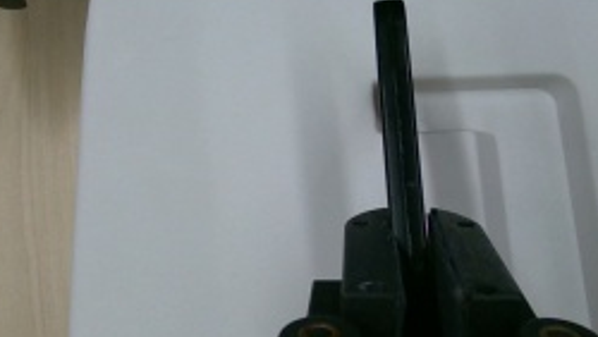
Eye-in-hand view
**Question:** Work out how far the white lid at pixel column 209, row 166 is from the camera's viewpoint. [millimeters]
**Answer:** About 136 mm.

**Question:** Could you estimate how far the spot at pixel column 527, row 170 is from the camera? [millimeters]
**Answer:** About 132 mm.

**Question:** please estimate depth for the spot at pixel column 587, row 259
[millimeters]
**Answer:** About 120 mm.

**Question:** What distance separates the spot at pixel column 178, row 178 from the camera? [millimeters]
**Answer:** About 135 mm.

